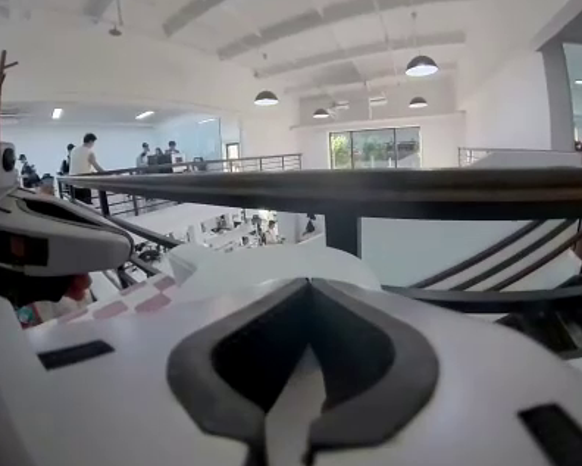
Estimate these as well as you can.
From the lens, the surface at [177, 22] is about 2650 mm away.
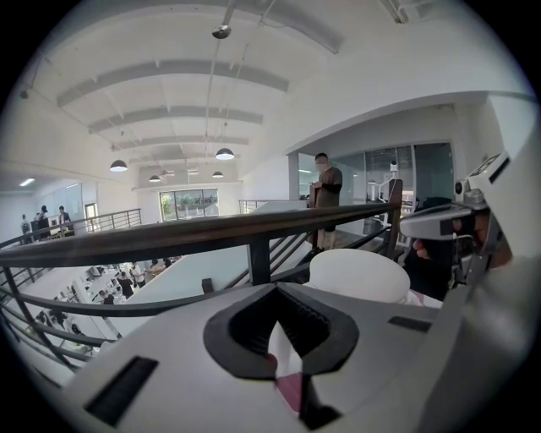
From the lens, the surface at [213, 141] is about 4152 mm away.
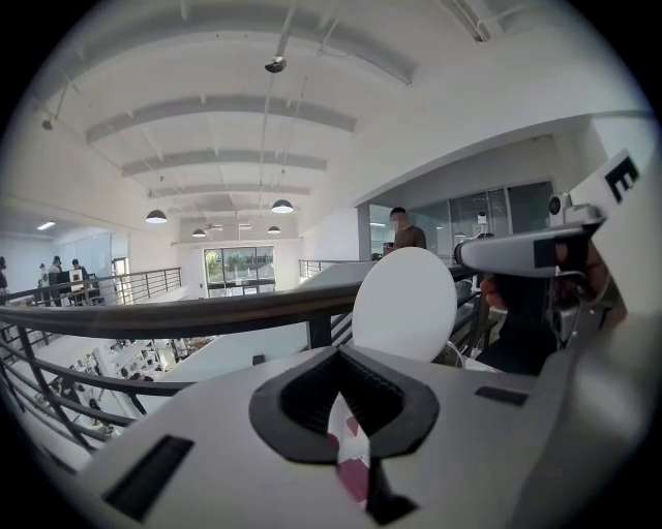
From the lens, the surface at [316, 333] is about 385 mm away.
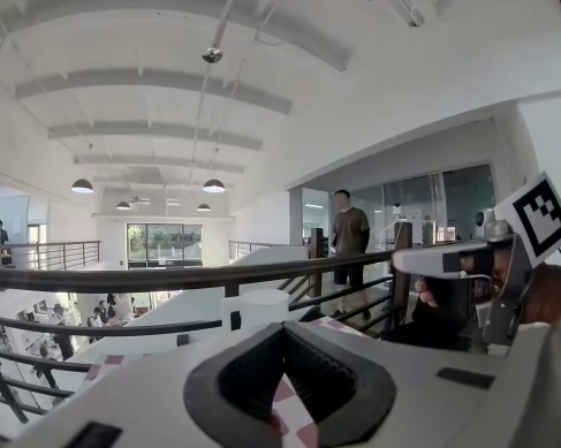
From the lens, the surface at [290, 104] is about 3138 mm away.
